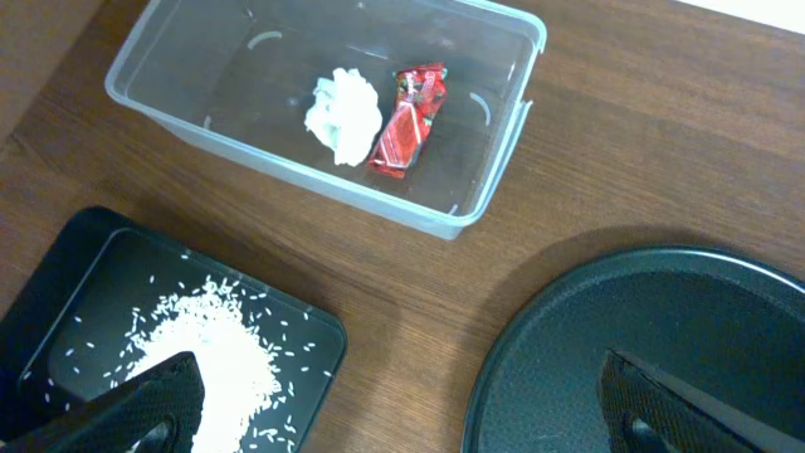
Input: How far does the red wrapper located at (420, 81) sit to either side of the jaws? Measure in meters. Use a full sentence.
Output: Relative to the jaws, the side-to-side position of the red wrapper located at (420, 81) is 0.017 m right.
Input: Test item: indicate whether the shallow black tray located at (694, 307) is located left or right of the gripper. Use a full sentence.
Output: To reach the shallow black tray located at (694, 307), the hand has to go right.
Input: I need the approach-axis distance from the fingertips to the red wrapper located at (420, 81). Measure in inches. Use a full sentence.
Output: Measured along the approach axis, the fingertips are short of the red wrapper located at (420, 81) by 13.6 in.
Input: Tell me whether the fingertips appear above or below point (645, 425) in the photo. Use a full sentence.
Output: In the photo, the fingertips are above point (645, 425).
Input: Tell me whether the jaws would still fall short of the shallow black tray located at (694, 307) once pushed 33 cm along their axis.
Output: no
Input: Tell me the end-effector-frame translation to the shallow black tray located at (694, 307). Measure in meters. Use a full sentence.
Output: The hand-frame displacement from the fingertips to the shallow black tray located at (694, 307) is 0.253 m right, 0.144 m down and 0.213 m forward.
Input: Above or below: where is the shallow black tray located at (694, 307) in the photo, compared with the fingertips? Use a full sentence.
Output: The shallow black tray located at (694, 307) appears above the fingertips in the photo.
